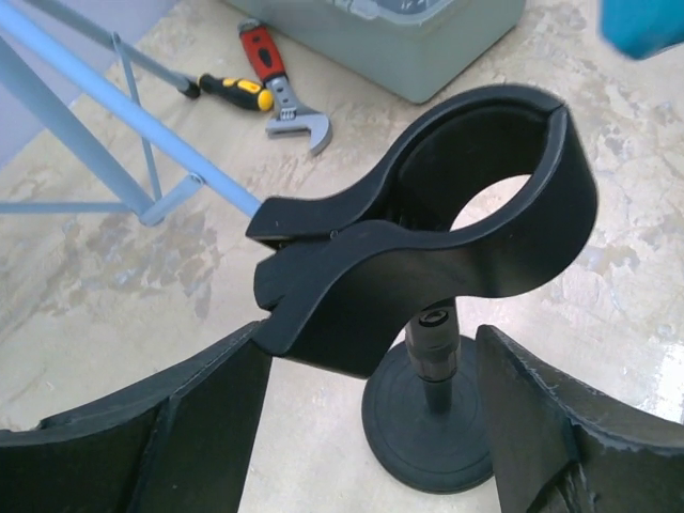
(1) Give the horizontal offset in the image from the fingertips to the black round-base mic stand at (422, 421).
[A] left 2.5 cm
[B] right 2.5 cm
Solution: B
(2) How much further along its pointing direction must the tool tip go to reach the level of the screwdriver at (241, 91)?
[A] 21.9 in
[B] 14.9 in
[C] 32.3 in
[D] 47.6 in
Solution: B
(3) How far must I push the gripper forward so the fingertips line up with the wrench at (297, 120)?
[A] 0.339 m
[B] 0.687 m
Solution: A
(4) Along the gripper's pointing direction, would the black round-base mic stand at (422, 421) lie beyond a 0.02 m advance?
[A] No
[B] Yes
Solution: B
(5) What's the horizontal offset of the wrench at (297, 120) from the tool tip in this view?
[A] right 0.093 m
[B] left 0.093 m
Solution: B
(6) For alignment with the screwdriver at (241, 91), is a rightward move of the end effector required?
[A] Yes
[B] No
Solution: B
